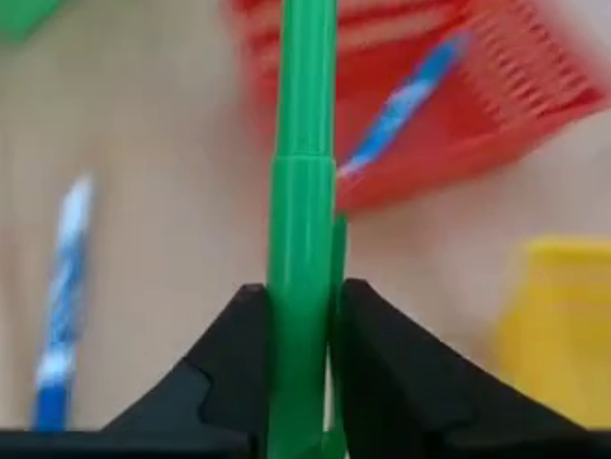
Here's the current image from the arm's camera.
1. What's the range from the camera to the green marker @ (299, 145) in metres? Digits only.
0.100
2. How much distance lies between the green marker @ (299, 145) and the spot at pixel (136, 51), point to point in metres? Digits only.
0.240
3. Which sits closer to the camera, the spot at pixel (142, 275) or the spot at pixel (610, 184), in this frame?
spot at pixel (142, 275)
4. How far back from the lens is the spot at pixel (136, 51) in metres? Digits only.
0.308
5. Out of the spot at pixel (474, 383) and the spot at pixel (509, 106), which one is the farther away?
spot at pixel (509, 106)
